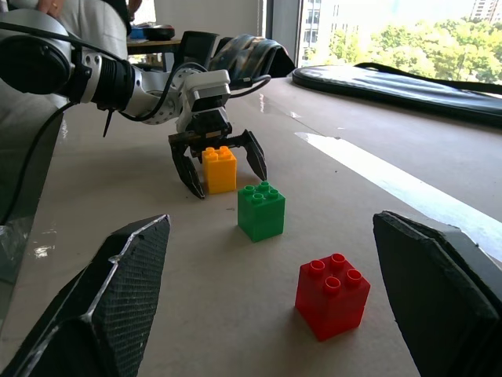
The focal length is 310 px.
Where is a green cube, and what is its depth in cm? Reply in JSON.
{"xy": [262, 210], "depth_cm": 26.4}
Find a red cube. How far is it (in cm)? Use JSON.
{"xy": [331, 294], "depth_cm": 17.8}
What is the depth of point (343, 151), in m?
0.448
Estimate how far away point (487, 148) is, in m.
0.467
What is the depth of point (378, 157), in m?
0.429
